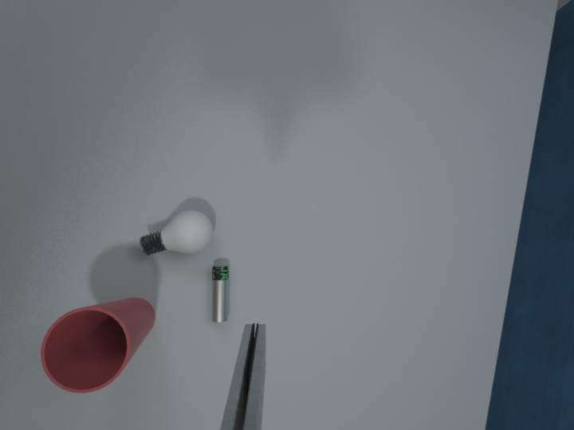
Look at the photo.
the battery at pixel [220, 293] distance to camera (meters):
0.373
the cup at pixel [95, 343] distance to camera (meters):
0.329
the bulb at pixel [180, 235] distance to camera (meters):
0.343
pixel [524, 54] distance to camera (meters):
0.489
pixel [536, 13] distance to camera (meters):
0.500
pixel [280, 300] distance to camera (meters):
0.402
